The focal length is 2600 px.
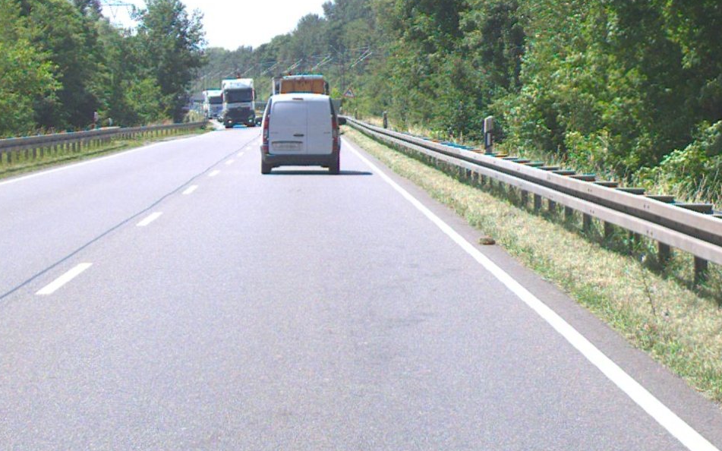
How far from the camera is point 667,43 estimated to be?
161ft

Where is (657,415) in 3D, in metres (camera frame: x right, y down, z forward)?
(1.42, 0.91, 12.55)

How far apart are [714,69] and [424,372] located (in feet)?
123

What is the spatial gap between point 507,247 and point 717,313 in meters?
9.33

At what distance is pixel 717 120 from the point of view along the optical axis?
165 feet

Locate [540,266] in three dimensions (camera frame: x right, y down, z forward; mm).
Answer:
(1643, 378, 23944)

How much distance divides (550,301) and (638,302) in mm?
962

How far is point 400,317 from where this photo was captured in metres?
18.3

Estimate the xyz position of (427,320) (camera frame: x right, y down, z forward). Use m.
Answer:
(0.45, 0.65, 17.94)

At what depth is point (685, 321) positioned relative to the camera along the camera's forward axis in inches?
668

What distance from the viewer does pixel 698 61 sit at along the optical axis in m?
51.3

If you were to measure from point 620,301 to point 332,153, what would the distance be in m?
36.8

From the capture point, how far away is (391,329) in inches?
680

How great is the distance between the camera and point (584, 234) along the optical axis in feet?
89.1

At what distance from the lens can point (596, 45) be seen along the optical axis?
191 feet

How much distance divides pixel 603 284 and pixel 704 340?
198 inches

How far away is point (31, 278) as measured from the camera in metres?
21.9
